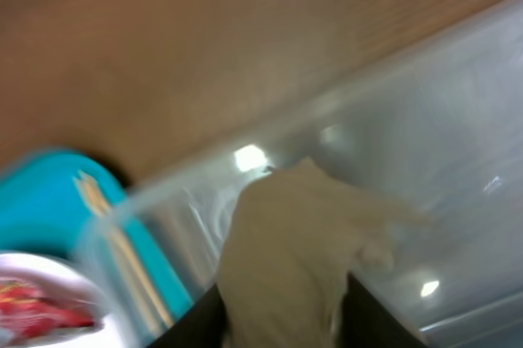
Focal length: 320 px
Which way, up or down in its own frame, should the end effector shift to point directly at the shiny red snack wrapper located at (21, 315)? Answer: down
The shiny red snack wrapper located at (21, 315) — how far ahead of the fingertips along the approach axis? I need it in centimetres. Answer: 10 cm
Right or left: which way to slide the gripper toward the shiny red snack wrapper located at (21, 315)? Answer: left
